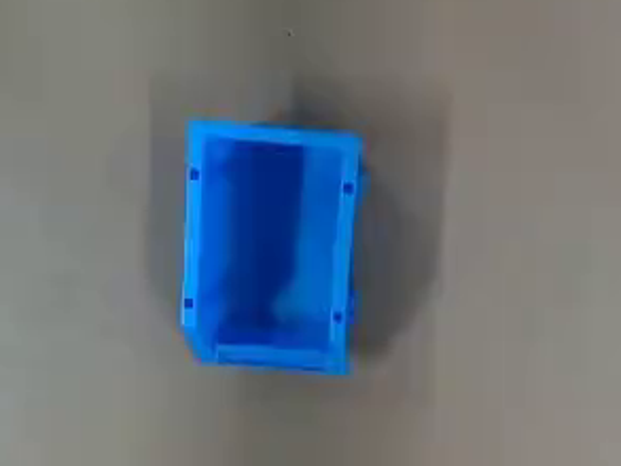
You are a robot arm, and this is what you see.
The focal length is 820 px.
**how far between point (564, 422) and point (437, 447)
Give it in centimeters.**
10.4 centimeters.

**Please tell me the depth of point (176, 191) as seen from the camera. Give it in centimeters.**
65.6 centimeters.

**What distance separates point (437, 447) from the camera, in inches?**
25.3 inches.

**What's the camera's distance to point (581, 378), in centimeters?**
61.5 centimeters.

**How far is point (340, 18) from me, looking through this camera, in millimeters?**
617 millimeters.

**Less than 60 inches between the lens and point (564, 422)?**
Yep.

